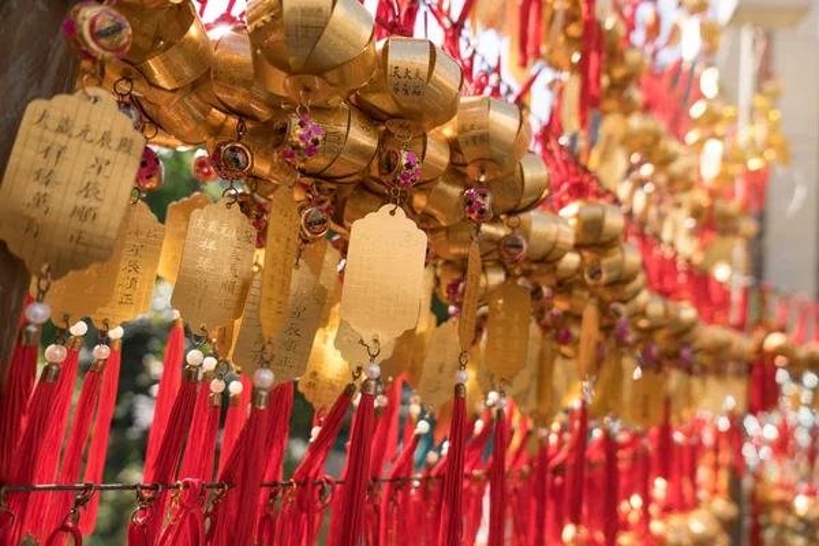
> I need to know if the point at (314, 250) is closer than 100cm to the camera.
yes
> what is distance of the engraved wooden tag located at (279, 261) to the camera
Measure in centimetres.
roughly 45.9cm
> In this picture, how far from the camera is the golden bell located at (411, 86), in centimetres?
roughly 46.2cm
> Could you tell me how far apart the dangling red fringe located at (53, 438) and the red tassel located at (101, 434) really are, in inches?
roughly 1.9in
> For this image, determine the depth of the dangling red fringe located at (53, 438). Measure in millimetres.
roughly 467mm
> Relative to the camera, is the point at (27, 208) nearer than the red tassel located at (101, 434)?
yes
